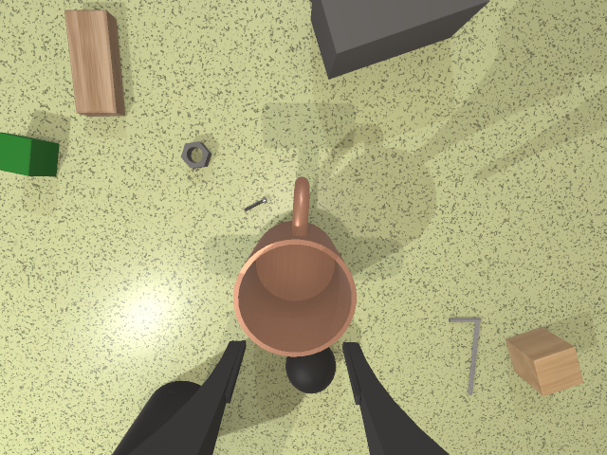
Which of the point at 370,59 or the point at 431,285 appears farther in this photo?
the point at 431,285

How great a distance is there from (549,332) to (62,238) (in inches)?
17.03

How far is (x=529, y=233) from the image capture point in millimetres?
265

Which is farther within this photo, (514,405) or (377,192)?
(514,405)

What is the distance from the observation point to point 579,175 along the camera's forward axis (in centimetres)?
25.8

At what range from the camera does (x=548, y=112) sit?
0.249m

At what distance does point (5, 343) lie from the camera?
26.9 cm

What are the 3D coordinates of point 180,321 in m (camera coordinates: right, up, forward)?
(-0.110, -0.084, 0.270)

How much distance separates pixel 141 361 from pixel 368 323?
0.209 meters

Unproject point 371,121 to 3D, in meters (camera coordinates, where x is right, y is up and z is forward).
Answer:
(0.056, 0.087, 0.247)

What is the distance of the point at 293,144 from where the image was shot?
0.248 metres

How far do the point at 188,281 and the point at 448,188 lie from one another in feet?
0.782

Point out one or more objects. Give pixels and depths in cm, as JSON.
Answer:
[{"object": "mug", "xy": [295, 286], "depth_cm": 26.3}, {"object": "bolt", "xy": [256, 204], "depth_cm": 25.1}, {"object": "hex key", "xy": [474, 346], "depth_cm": 27.6}, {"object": "ball", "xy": [311, 371], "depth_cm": 23.5}, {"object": "nut", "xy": [188, 154], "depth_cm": 24.1}, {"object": "block", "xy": [383, 28], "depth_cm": 19.0}]

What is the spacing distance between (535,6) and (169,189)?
0.327 metres

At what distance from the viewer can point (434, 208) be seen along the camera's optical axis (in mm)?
259

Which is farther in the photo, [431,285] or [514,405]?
[514,405]

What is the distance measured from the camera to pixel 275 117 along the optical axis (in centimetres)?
24.5

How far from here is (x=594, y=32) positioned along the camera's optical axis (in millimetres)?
241
